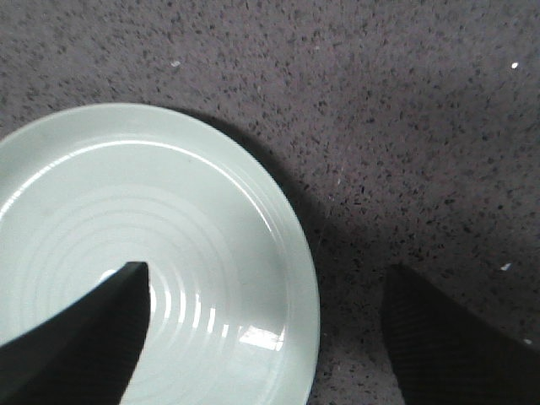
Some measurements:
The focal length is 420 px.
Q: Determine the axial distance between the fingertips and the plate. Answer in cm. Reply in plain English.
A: 9.5 cm or so.
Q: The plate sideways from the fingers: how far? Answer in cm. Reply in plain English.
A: Just about 7.8 cm to the left.
